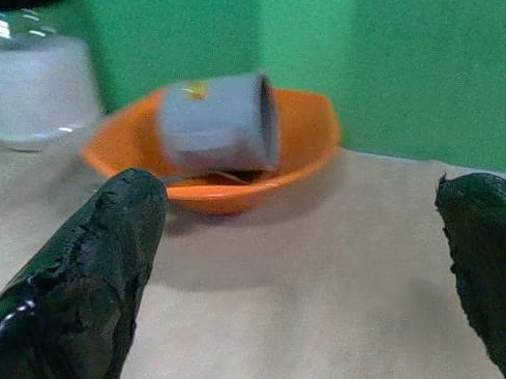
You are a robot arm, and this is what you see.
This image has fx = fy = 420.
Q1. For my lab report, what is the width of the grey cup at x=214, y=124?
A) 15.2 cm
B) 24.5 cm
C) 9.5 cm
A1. C) 9.5 cm

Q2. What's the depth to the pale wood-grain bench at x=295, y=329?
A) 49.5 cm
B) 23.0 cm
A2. B) 23.0 cm

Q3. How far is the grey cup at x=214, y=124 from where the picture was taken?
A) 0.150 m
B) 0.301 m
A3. B) 0.301 m

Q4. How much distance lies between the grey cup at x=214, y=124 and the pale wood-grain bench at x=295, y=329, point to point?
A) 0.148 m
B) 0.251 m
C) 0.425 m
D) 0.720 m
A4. A) 0.148 m

